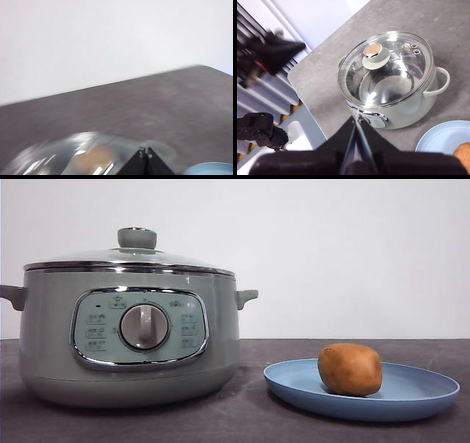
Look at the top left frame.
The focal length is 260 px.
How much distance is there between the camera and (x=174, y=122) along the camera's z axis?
70.8 cm

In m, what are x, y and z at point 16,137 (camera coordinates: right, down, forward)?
(-0.230, 0.116, 0.631)

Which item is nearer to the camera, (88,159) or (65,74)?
(88,159)

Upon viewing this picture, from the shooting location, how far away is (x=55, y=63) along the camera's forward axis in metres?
0.806

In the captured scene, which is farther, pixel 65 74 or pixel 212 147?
pixel 65 74

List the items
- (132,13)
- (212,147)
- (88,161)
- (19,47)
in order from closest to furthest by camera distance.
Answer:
(88,161) < (212,147) < (19,47) < (132,13)

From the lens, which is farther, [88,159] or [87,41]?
[87,41]

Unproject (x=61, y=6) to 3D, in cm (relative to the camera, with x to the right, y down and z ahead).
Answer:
(-14.8, -22.0, 74.9)

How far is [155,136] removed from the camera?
2.107 ft

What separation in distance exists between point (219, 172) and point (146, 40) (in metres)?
0.566

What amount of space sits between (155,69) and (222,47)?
39.5 cm

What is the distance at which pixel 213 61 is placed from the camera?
1.197 meters

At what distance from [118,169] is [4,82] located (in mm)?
576

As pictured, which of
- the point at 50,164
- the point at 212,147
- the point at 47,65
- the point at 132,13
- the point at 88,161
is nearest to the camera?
the point at 88,161

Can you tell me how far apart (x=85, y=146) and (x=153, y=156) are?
28.5 cm

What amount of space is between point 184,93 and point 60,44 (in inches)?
17.05

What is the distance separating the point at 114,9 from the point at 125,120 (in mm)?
356

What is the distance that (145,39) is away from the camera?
944mm

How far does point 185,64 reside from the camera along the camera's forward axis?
1109mm

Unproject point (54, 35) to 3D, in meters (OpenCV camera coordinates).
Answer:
(-0.173, -0.145, 0.770)

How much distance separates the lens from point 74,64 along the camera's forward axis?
33.07 inches

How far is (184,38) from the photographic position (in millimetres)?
1042

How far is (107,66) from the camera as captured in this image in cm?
90.5
